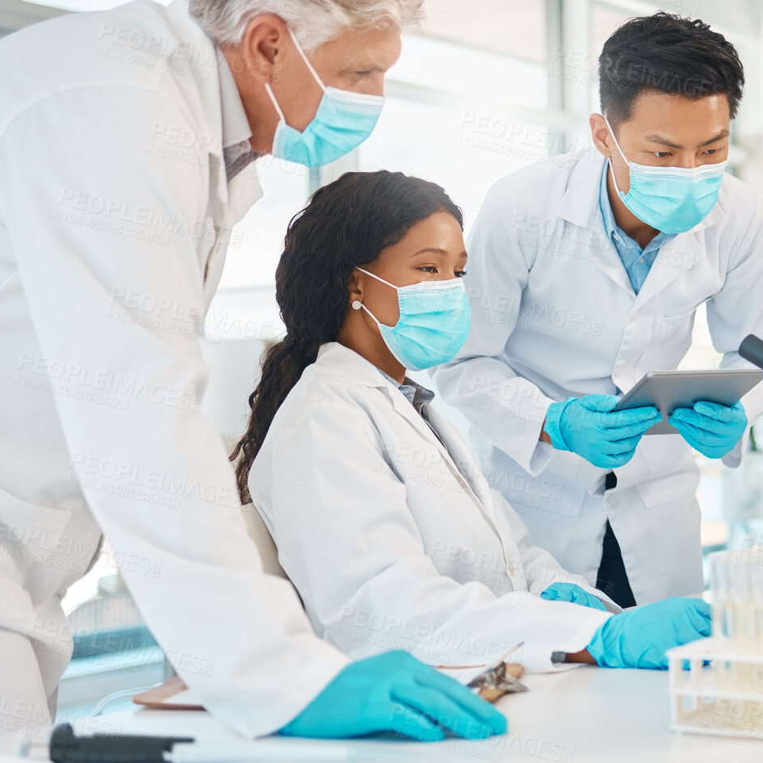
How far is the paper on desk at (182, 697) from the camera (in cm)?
116.2
